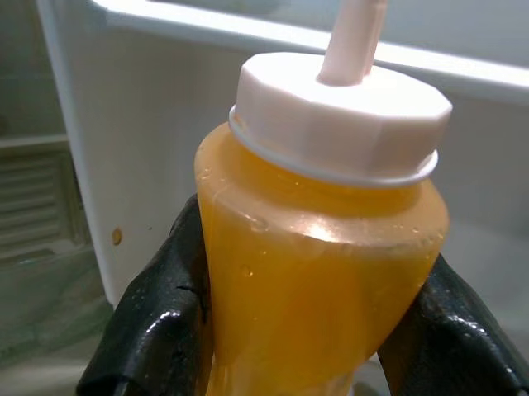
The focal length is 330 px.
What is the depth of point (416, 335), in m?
0.060
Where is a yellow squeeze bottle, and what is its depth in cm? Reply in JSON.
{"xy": [324, 214], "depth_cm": 5.4}
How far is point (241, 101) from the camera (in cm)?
5.9
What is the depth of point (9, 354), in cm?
51.4
